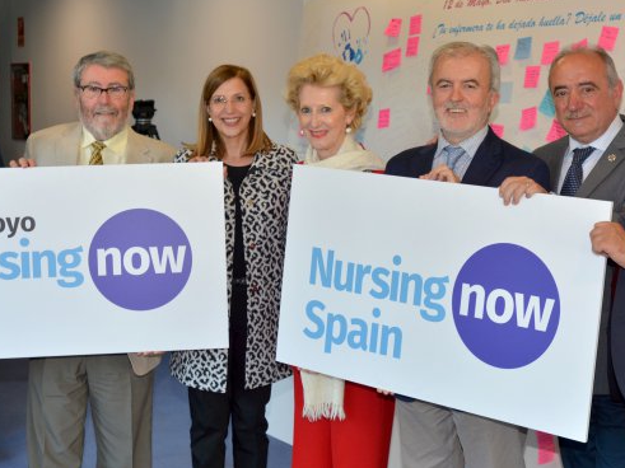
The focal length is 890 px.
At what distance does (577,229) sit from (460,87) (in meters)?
0.54

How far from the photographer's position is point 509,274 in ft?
7.66

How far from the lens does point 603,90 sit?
9.12 ft

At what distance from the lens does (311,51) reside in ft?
18.0

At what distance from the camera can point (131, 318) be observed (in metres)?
2.82

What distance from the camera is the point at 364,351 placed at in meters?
2.61

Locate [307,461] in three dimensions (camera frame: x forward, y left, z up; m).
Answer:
(2.98, 0.02, -0.76)

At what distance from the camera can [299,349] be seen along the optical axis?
274 centimetres

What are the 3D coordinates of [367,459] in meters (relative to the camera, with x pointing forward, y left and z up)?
(2.89, -0.18, -0.73)

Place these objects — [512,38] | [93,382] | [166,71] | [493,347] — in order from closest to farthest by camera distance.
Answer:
[493,347] → [93,382] → [512,38] → [166,71]

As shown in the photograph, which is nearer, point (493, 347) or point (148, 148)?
point (493, 347)

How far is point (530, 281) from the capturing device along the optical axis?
7.57 feet

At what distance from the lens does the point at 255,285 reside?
9.40ft

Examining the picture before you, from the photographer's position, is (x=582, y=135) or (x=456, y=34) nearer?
(x=582, y=135)

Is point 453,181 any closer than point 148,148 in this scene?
Yes

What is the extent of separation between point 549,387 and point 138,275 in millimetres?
1302

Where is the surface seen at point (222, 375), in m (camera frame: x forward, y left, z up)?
(2.87, 0.29, -0.46)

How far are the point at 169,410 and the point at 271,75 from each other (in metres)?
2.62

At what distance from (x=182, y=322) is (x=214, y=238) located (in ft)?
0.94

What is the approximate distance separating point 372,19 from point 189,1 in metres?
2.84

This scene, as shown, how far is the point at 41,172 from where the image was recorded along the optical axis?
109 inches

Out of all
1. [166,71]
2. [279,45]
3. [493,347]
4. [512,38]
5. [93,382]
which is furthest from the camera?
[166,71]

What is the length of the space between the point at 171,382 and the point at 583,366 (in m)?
4.01
